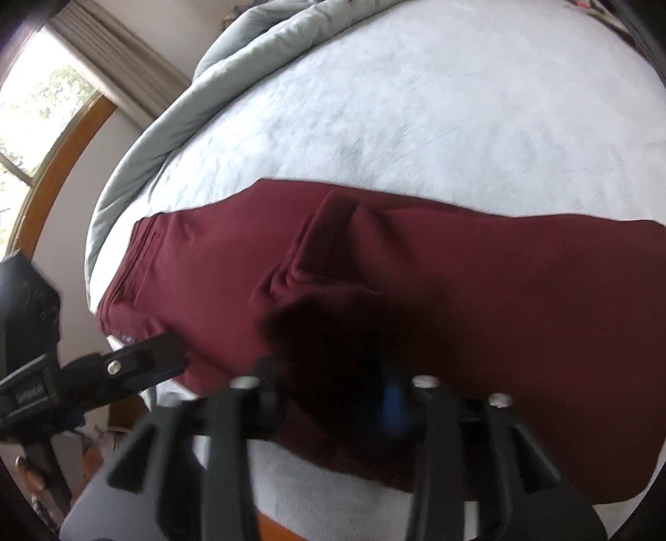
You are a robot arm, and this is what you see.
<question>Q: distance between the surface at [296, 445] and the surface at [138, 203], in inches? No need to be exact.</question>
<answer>27</answer>
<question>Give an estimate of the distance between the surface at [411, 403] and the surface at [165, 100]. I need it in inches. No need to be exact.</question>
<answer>63</answer>
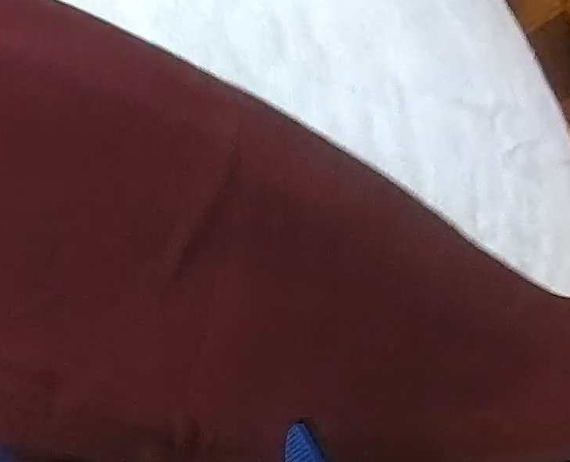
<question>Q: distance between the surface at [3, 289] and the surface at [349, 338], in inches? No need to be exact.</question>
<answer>6</answer>
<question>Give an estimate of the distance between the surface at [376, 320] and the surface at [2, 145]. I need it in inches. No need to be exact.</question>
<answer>7</answer>
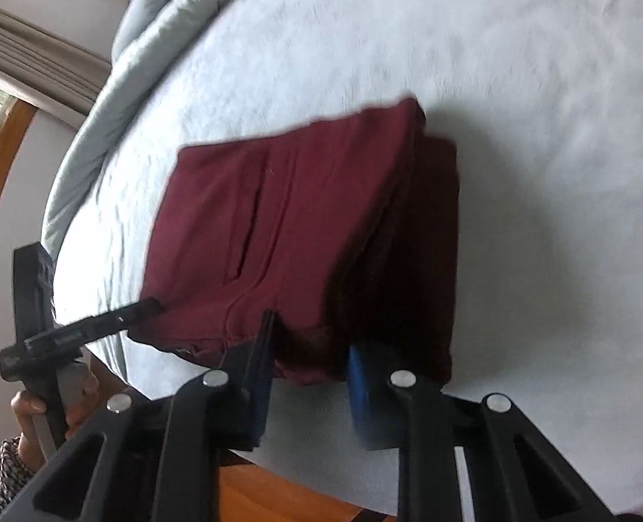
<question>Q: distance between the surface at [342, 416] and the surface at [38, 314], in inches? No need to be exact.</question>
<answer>10</answer>
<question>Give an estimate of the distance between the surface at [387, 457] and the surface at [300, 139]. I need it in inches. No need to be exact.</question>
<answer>10</answer>
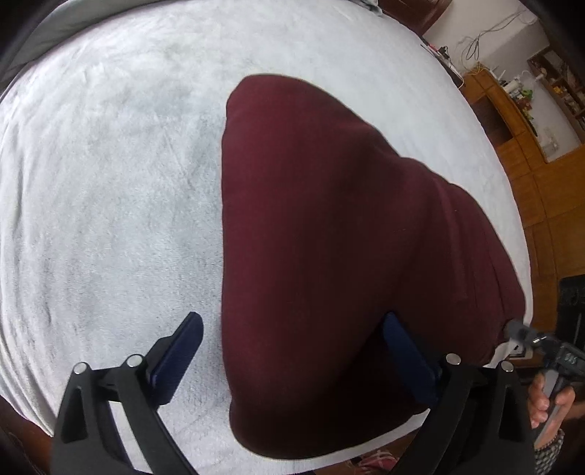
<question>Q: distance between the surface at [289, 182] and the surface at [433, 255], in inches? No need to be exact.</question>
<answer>4</answer>
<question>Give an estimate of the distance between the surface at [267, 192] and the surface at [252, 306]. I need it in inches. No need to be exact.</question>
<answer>2</answer>
